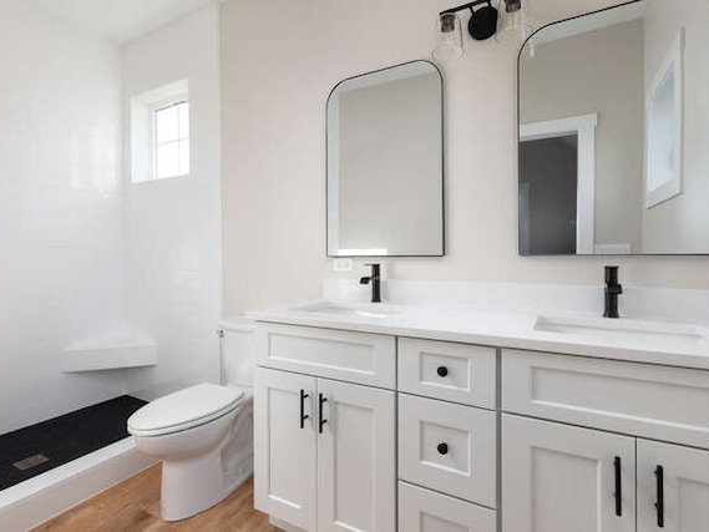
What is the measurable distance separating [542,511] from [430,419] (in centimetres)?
36

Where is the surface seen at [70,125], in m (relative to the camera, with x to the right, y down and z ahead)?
(-1.84, -0.91, 2.55)

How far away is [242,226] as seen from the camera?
7.35ft

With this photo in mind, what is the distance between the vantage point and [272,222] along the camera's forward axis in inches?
84.4

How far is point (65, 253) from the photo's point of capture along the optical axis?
2.53 m

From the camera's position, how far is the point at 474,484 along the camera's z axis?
1080 millimetres

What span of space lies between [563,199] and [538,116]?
13.3 inches

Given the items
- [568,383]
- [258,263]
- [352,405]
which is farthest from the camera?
[258,263]

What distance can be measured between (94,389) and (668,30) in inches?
140

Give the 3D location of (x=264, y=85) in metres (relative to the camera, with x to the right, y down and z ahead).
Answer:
(-0.50, -1.01, 2.15)

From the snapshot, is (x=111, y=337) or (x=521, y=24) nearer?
(x=521, y=24)

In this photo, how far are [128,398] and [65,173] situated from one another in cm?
157

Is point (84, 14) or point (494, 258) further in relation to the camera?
point (84, 14)

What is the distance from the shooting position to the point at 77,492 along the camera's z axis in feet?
5.71

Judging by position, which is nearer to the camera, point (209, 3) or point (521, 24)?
point (521, 24)

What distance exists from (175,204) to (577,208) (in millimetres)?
2290

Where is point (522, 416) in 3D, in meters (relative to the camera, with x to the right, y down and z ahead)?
(0.45, 0.41, 1.01)

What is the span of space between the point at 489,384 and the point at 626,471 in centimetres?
36

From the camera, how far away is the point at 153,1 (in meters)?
2.32

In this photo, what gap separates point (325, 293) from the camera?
1.95 meters

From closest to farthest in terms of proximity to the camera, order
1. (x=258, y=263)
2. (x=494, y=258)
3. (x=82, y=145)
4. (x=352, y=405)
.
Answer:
(x=352, y=405)
(x=494, y=258)
(x=258, y=263)
(x=82, y=145)

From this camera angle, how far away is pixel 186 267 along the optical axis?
2.47 m

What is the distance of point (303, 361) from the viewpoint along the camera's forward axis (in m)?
1.41
